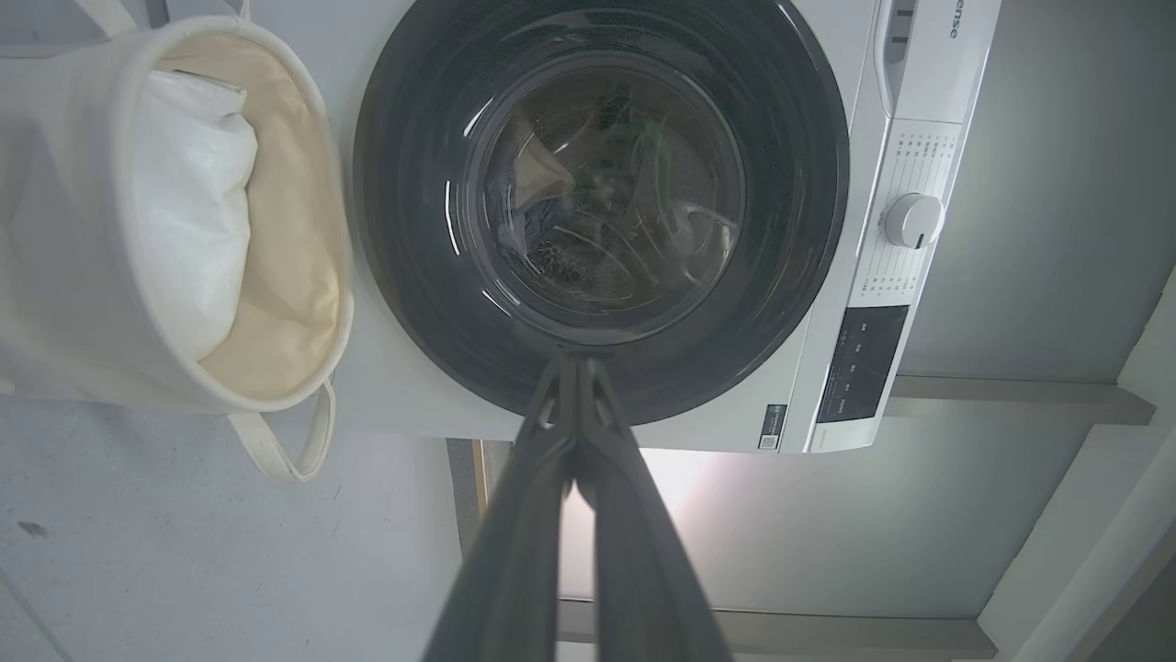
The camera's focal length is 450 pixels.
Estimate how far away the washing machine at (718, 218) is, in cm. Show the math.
True span ≈ 60.6 cm
Opposite edges: (352, 200), (939, 230)
Span in the image = √((939 − 352)² + (230 − 200)²) = 588 px
Distance from the camera = focal length × true span ÷ span in the image = 450 × 60.6 ÷ 588 = 46.4 cm
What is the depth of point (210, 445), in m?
0.565
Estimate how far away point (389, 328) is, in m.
0.543
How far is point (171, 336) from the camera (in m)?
0.271
